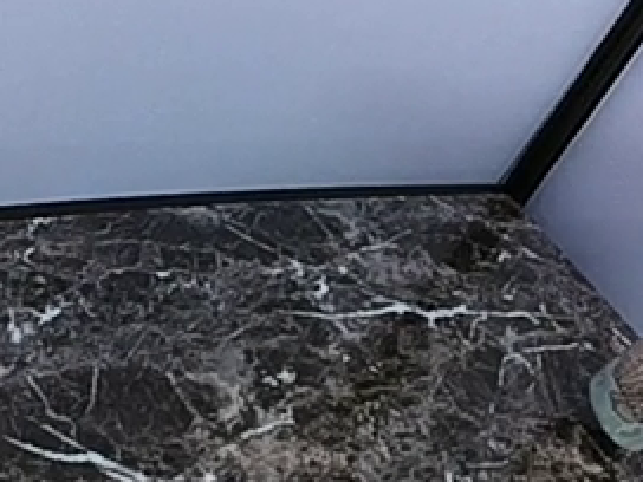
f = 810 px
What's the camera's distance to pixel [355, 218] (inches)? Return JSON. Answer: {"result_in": 28.2}
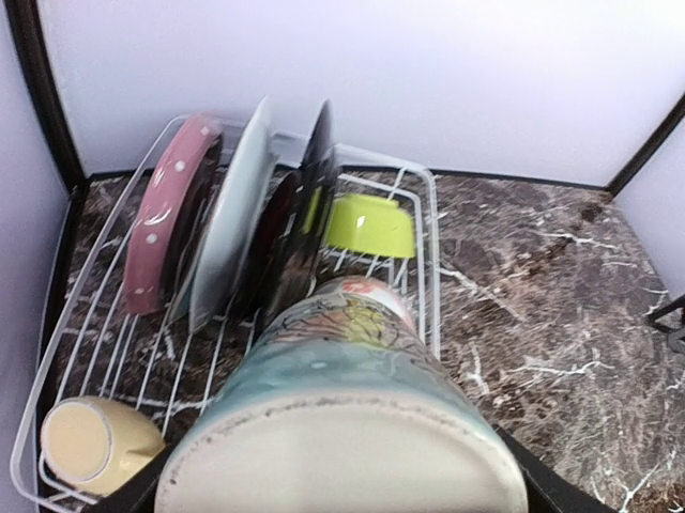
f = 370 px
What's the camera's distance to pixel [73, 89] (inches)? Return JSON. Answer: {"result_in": 13.9}
